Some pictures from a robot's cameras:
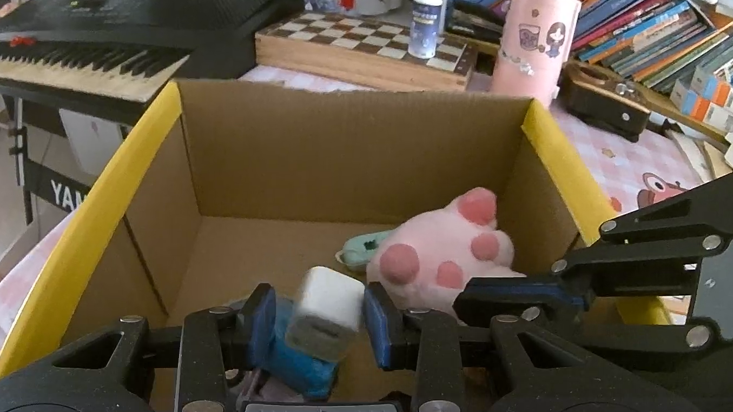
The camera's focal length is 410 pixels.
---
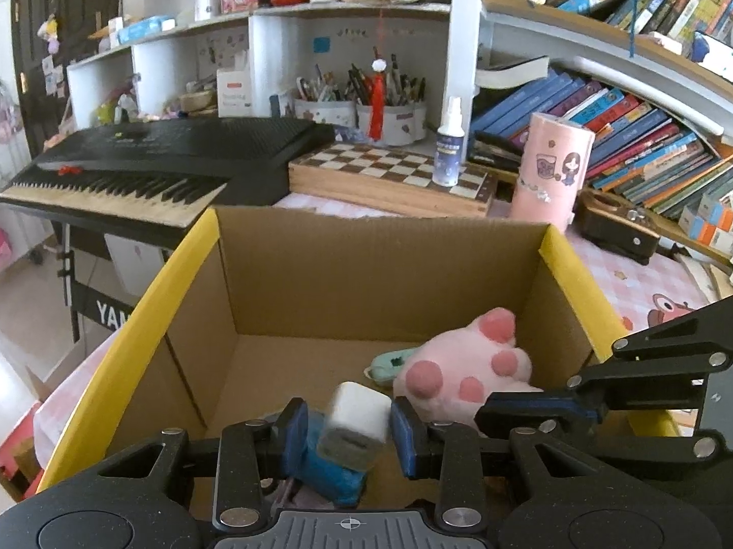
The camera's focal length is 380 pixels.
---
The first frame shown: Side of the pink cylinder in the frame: right.
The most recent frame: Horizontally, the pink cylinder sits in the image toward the right.
